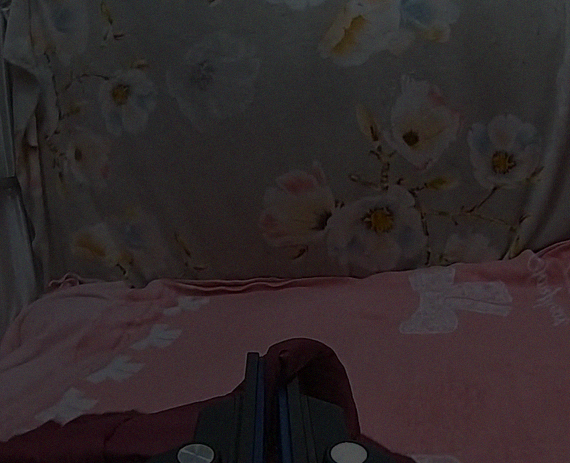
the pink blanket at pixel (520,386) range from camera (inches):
20.2
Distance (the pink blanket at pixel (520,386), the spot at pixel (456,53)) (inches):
25.5
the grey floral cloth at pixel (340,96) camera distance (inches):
34.7
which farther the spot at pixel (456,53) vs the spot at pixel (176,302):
spot at pixel (176,302)
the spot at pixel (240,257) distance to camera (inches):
42.3
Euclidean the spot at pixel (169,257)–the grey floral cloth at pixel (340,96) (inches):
23.2
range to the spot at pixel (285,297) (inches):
39.7
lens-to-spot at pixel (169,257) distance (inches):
44.5
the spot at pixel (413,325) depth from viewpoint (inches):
30.8
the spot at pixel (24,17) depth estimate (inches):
37.1
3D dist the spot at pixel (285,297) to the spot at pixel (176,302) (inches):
11.2
